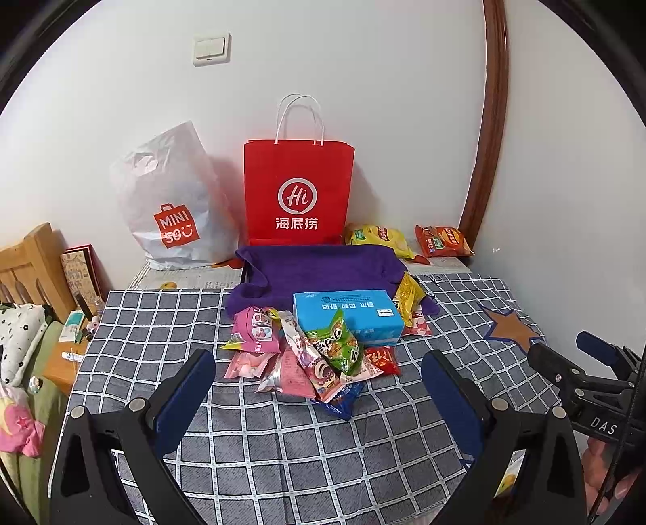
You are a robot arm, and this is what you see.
### Given 12 centimeters, is the surface at x=271, y=370 nearer the camera than that? Yes or no?
no

### distance from camera to the white plastic bag @ x=174, y=202? No need to be exact.
42 centimeters

### Estimate depth: the surface at x=277, y=402. No need to be exact.
28 centimeters

### The surface at x=371, y=325 vs the surface at x=321, y=349: is the first one farther from the camera? Yes or no?
yes

